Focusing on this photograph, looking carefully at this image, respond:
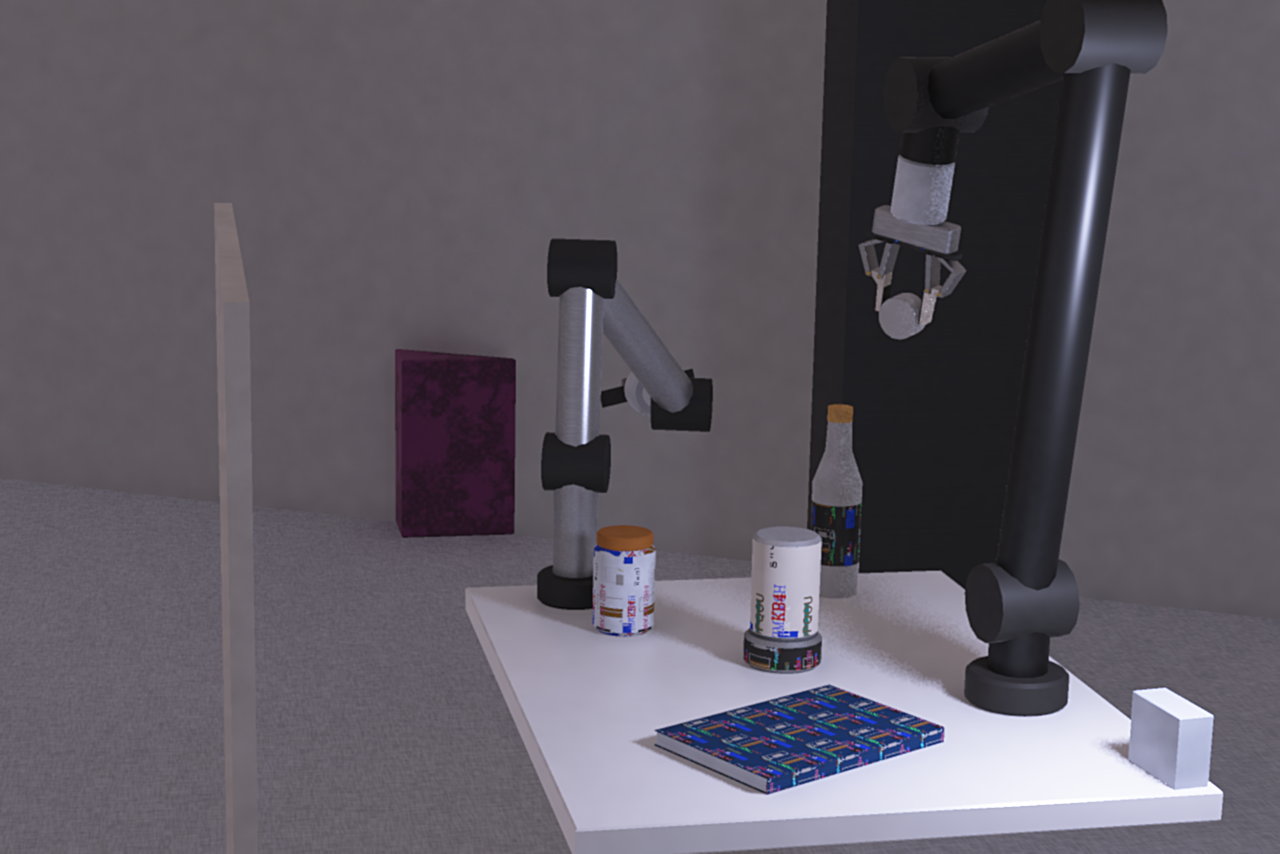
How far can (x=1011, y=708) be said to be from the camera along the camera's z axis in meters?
2.162

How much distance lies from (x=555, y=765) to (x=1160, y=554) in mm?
3023

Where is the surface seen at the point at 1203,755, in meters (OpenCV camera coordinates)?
(0.523, 0.305, 1.974)

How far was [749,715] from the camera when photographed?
2.105 m

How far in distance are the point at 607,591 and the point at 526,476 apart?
2860 mm

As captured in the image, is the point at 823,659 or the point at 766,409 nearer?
the point at 823,659

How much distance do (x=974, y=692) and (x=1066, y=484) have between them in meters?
0.238

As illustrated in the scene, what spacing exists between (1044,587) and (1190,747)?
0.254 meters

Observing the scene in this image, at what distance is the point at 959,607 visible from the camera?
2551mm

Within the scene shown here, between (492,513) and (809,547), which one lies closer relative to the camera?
(809,547)

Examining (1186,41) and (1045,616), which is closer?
(1045,616)

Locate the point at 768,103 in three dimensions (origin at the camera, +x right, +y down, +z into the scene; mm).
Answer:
(294, -741, 4868)

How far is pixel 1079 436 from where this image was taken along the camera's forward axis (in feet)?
15.648

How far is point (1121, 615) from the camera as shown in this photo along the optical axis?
469.9 centimetres

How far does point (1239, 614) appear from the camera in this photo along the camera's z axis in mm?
4723

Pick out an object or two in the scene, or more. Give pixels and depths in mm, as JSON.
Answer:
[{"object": "bottle", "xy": [838, 508], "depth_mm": 2555}, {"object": "book", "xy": [798, 738], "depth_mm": 2043}]

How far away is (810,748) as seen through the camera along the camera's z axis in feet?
6.615

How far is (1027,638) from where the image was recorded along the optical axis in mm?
2169
